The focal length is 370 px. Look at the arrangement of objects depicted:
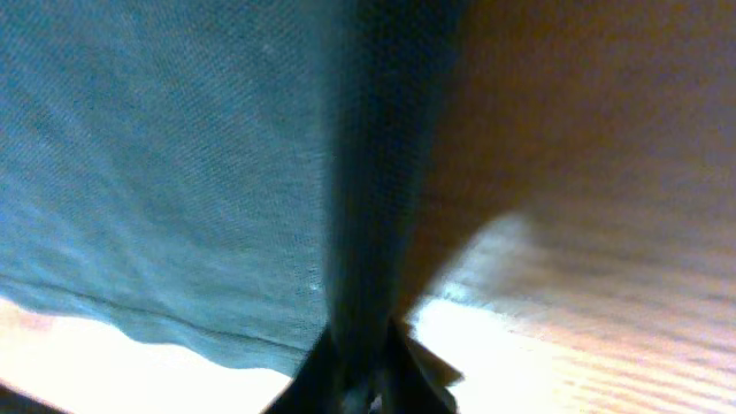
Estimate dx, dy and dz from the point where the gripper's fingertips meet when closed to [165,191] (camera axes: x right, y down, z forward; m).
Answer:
(-0.054, -0.039, 0.006)

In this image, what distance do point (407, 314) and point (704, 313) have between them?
5.5 cm

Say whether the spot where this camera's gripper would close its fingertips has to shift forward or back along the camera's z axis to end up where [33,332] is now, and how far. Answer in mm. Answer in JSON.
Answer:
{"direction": "forward", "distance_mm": 113}

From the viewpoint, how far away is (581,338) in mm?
76

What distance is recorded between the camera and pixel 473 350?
9.0 cm

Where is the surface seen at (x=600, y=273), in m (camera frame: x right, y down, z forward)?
(0.042, 0.012, 0.065)

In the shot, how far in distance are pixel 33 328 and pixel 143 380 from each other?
71 mm

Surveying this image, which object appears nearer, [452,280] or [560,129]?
[560,129]

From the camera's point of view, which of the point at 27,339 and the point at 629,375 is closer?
the point at 629,375

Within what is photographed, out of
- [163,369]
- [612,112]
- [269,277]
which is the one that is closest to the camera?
[612,112]

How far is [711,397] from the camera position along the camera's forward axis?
74mm

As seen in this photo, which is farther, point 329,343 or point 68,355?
point 68,355

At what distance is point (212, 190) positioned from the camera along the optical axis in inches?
3.68

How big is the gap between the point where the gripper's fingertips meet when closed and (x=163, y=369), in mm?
132

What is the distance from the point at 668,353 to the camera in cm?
7.1

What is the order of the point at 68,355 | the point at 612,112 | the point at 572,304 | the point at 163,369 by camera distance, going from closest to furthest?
the point at 612,112 < the point at 572,304 < the point at 163,369 < the point at 68,355

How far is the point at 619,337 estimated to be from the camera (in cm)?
7.3

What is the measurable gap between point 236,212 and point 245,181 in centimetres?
1.2

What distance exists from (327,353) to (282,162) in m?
0.040

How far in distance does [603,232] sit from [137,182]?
4.34 inches

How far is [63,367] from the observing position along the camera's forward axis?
230 mm

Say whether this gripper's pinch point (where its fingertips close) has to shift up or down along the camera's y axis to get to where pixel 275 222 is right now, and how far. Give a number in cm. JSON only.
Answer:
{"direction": "up", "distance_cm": 3.1}

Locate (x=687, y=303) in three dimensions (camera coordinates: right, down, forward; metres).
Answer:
(0.055, 0.017, 0.063)

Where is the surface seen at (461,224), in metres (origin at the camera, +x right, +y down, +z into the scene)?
(0.018, 0.004, 0.069)

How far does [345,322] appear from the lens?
8.5cm

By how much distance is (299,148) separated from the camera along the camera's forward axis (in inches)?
3.00

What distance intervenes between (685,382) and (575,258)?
0.039 meters
